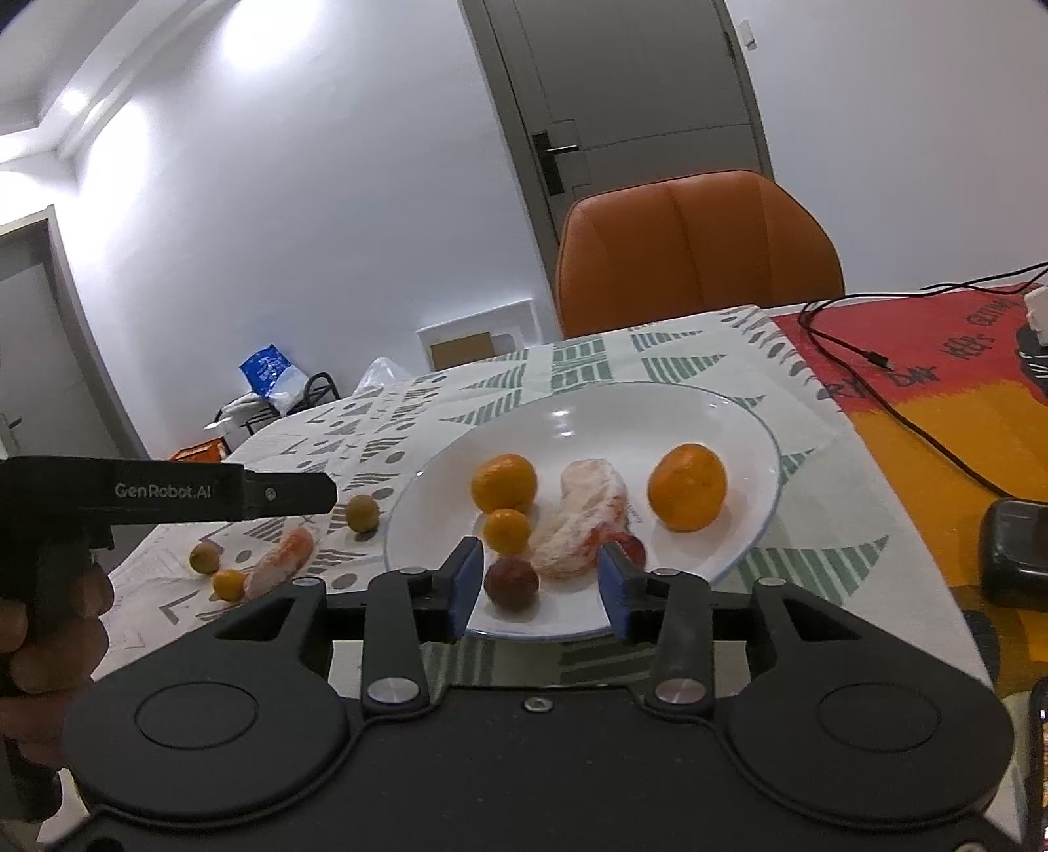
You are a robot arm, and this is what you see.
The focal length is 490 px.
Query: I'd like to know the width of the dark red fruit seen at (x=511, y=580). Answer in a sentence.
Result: Width-wise, the dark red fruit seen at (x=511, y=580) comes in at 2.5 cm.
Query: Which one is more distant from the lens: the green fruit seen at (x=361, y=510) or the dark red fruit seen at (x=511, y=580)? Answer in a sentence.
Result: Comparing the dark red fruit seen at (x=511, y=580) and the green fruit seen at (x=361, y=510), the more distant object is the green fruit.
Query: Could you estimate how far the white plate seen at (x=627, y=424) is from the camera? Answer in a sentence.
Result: Measured from the camera, the white plate seen at (x=627, y=424) is 31.1 cm away.
